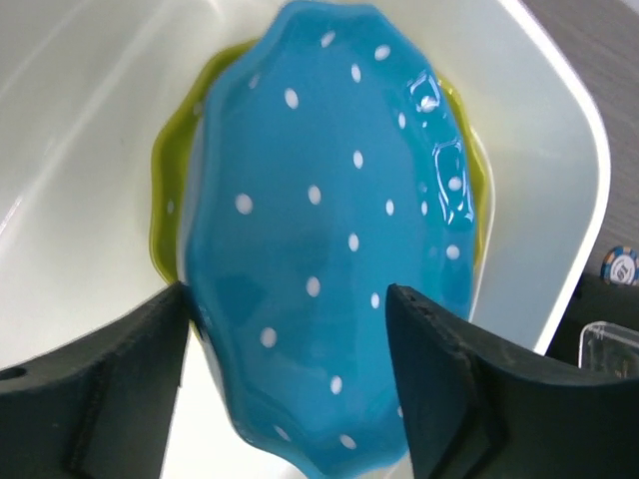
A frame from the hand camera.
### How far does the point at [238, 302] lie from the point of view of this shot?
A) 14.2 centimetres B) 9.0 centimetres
A

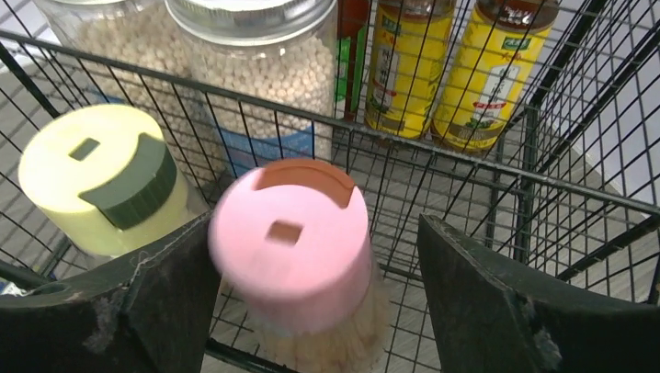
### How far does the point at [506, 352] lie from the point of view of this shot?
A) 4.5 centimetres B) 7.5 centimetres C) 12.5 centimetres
B

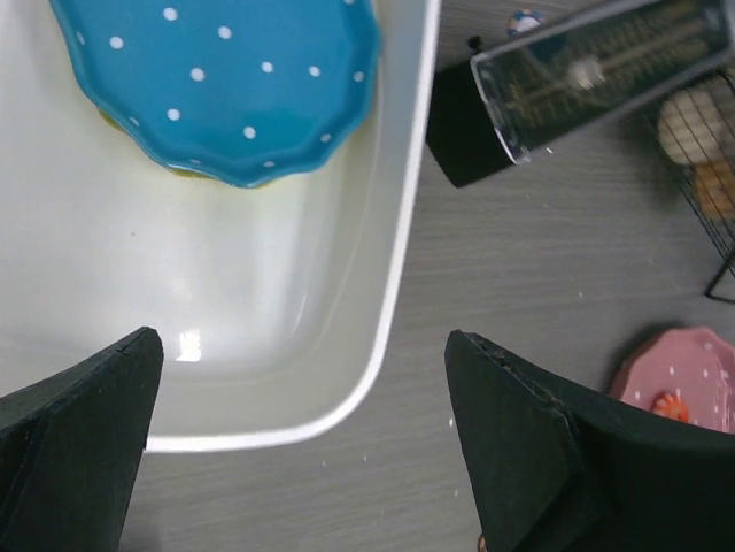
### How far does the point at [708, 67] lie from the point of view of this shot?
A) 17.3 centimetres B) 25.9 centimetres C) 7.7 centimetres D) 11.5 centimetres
B

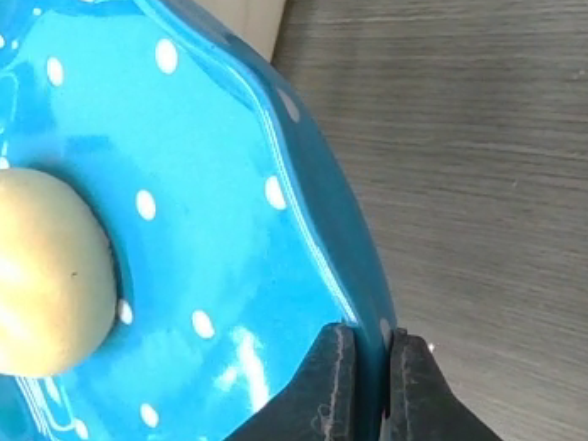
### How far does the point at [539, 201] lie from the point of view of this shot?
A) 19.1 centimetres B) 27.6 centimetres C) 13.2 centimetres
B

